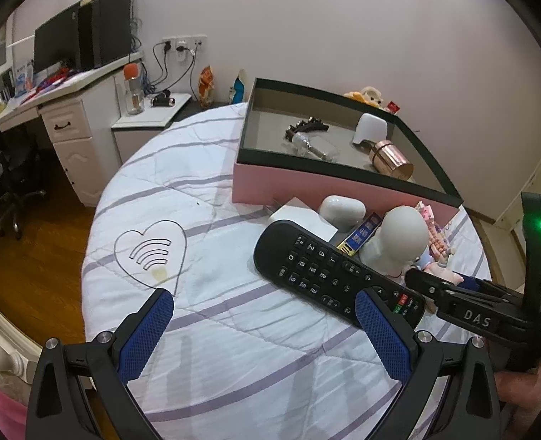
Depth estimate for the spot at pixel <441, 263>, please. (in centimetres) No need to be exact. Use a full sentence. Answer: The spot at pixel <441, 263> lies at roughly 16cm from the camera.
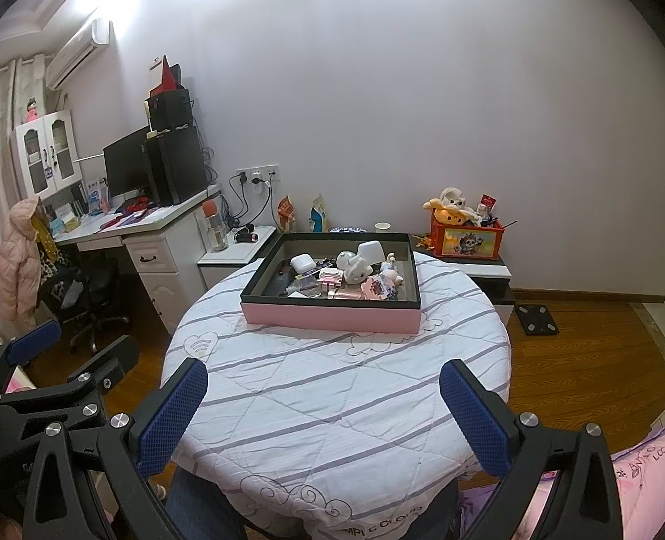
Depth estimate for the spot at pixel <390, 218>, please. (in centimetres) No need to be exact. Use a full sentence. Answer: The spot at pixel <390, 218> lies at roughly 140cm from the camera.
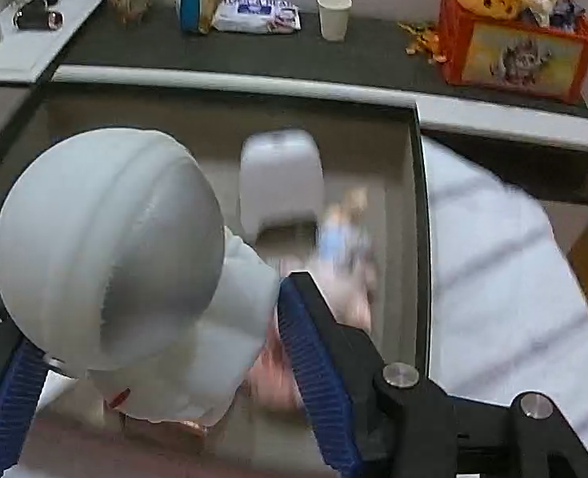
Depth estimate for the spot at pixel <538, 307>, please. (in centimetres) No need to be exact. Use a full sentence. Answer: The spot at pixel <538, 307> lies at roughly 29cm from the camera.
